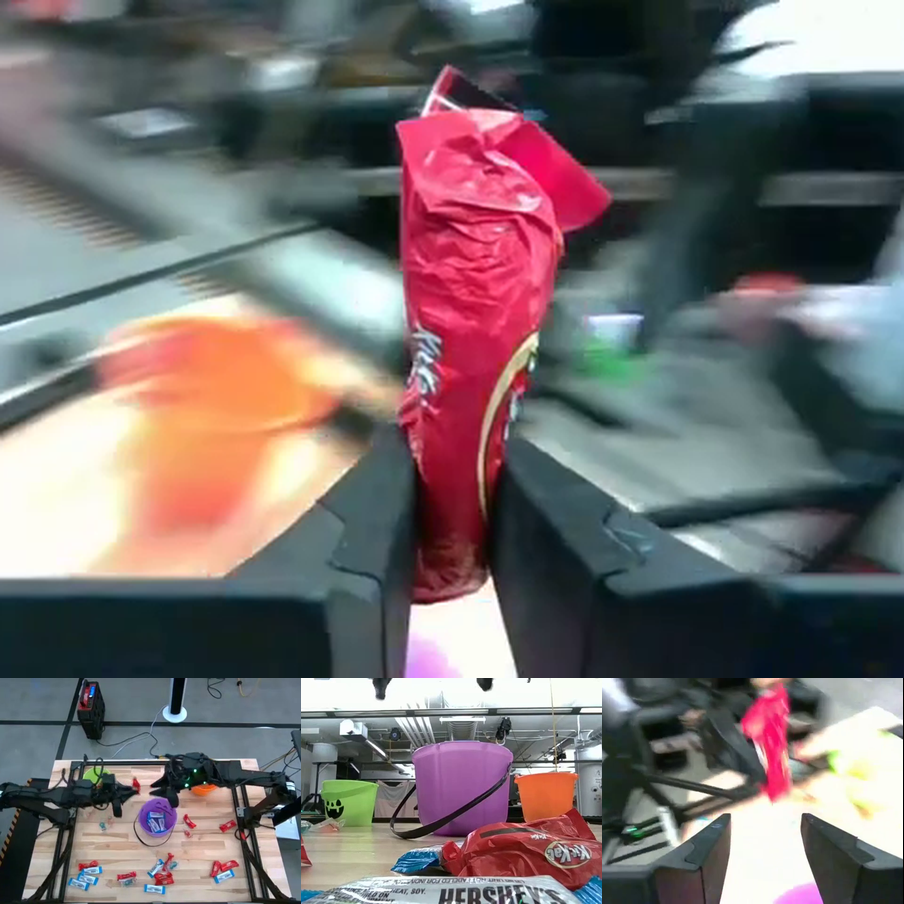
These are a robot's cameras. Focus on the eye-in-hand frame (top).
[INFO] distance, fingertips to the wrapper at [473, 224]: 44 mm
